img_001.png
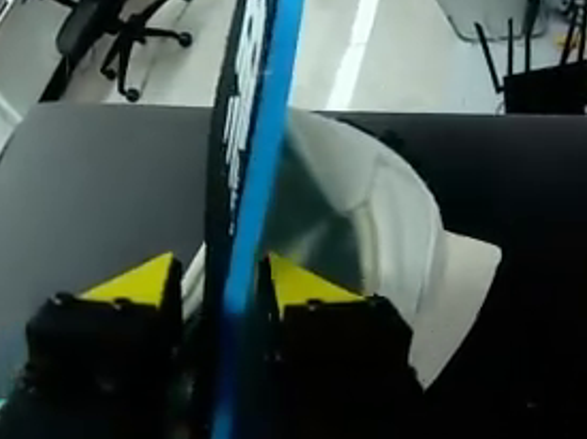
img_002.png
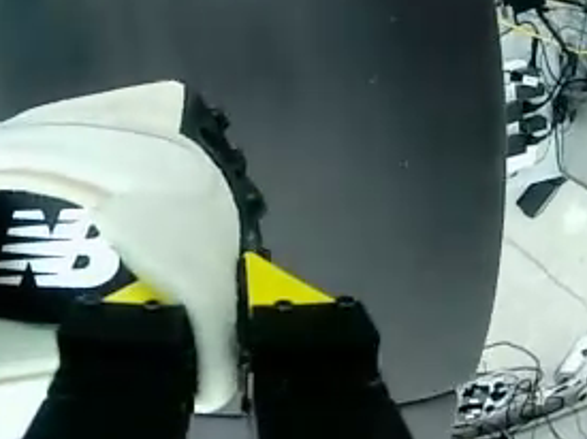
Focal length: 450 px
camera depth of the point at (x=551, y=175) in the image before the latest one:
0.180 metres
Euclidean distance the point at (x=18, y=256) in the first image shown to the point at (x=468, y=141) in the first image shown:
0.501 metres
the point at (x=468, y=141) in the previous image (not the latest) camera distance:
0.211 metres
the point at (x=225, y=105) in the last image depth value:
0.382 metres
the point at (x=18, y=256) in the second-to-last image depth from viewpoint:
0.476 metres
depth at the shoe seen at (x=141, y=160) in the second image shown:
0.111 metres
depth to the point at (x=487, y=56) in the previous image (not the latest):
0.821 metres
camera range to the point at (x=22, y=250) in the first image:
0.471 metres
